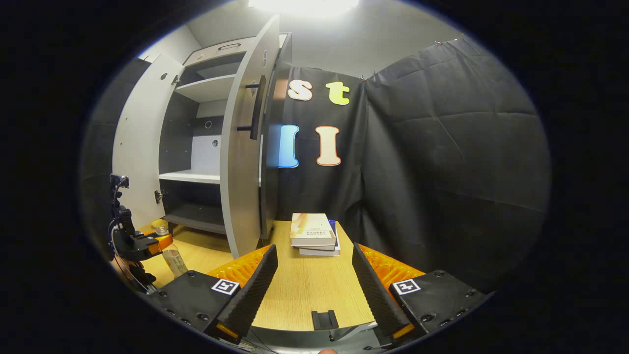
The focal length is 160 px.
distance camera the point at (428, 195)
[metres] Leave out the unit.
0.595
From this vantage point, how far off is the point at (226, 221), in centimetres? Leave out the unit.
23.4
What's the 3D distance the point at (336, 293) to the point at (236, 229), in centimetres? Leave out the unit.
35.8
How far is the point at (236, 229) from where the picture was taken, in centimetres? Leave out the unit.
25.9
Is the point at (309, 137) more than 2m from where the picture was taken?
No.
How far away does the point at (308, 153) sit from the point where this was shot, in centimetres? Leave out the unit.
96.2
